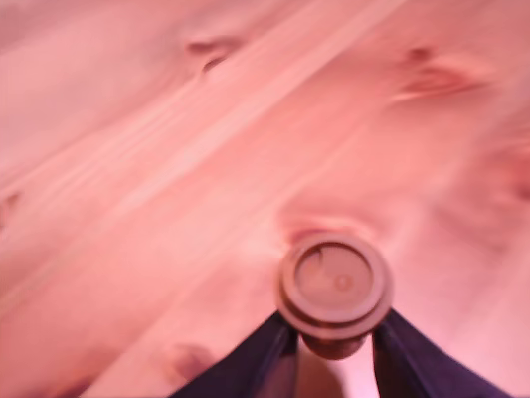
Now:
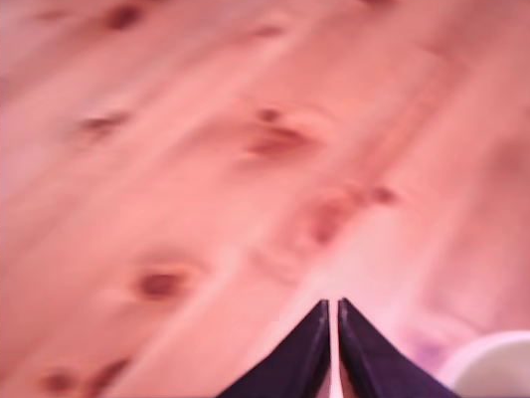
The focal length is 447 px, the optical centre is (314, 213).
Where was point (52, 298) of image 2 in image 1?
[176, 249]
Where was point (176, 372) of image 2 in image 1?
hidden
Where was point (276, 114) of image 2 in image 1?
[429, 53]
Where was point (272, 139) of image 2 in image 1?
[431, 80]
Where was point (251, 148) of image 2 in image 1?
[406, 88]
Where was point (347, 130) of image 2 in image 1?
[520, 77]
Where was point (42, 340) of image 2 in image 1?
[168, 303]
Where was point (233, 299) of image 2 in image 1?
[426, 266]
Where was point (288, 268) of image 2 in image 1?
[491, 230]
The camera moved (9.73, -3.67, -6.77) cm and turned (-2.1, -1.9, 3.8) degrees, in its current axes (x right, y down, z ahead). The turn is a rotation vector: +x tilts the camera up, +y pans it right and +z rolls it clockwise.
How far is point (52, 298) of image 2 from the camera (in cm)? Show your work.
Same point in image 1: (176, 249)
Lens distortion: small
Corrected for the turn = (176, 249) rotated by (2.1, 1.9, -3.8) degrees = (195, 241)
Parallax in x = 195 - 52 = 143 px
Pixels from centre = 195 - 314 = -119 px
Depth = (focal length · move right - pixels from centre · move ahead) / parallax = (447 · 9.73 - (-119) · (-6.77)) / 143 = (4349.31 - 805.63) / 143 = 3543.68 / 143 = 24.8 cm
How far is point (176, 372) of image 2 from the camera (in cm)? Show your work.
Same point in image 1: hidden, so can't triangulate
Estimated depth ≈ 22.7 cm
